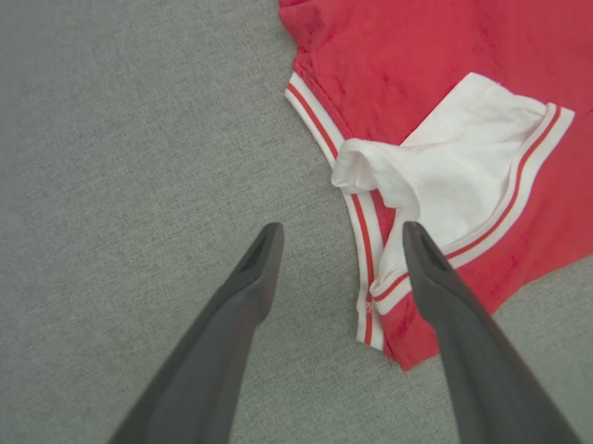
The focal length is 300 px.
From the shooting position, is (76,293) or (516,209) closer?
(516,209)

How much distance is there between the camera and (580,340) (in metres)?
0.169

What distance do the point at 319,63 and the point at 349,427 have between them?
215 millimetres

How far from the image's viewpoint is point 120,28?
20.2 cm

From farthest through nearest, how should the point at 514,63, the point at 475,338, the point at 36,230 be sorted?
the point at 36,230
the point at 514,63
the point at 475,338

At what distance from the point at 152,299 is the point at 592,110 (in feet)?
0.971

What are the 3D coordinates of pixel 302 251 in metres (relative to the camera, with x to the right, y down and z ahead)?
(0.004, 0.017, 0.178)

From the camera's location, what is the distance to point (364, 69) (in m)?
0.169

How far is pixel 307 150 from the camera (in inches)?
7.14

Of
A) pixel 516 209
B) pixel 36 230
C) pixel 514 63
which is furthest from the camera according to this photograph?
pixel 36 230

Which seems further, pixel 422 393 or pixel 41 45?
pixel 41 45

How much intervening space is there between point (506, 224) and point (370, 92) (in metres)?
0.107

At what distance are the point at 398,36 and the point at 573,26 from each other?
5.00 inches

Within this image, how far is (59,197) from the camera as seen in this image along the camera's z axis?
19.4 centimetres

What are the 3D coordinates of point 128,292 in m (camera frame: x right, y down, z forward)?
(-0.097, 0.041, 0.186)

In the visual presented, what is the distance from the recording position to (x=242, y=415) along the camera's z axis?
179 millimetres

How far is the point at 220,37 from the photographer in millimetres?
193

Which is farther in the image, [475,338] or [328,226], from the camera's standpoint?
[328,226]

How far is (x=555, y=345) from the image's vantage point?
16.9 centimetres

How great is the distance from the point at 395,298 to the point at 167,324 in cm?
13.0

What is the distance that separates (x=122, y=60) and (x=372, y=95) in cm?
16.1

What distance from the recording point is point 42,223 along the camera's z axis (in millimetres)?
194

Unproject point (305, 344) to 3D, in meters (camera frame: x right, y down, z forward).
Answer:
(0.005, 0.071, 0.177)
